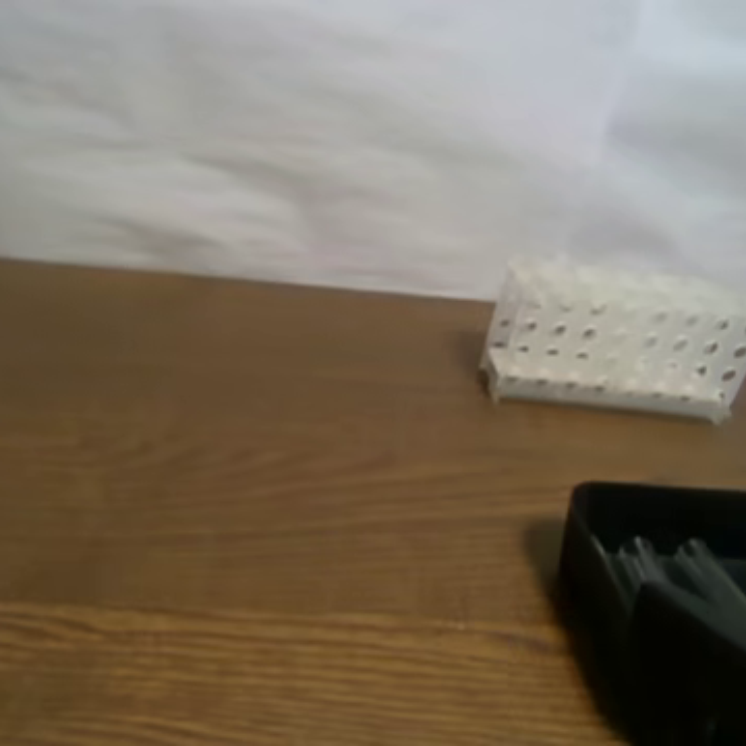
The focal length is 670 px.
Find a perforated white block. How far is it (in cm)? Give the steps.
Pixel: (610, 338)
Endpoints: (619, 407), (633, 273)
Size in pixels = √((633 − 619)² + (407 − 273)²) = 135 px
Physical size ≈ 9.7 cm
Distance = focal length × physical size / size in pixels = 670 × 9.7 / 135 = 48.1 cm
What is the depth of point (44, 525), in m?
0.34
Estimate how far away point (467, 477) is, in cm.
40.8
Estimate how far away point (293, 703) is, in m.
0.27
